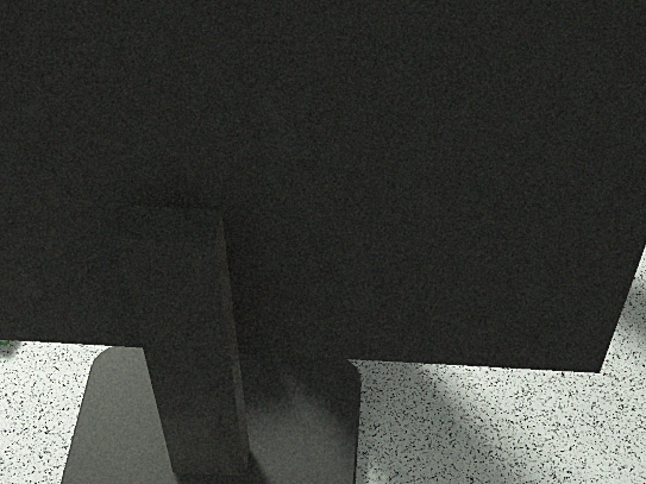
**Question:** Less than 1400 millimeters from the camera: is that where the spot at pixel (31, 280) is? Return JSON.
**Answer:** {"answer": true}

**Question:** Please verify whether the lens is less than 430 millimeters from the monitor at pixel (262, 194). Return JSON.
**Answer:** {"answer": false}

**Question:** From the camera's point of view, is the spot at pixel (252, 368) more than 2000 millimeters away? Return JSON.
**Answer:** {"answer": false}

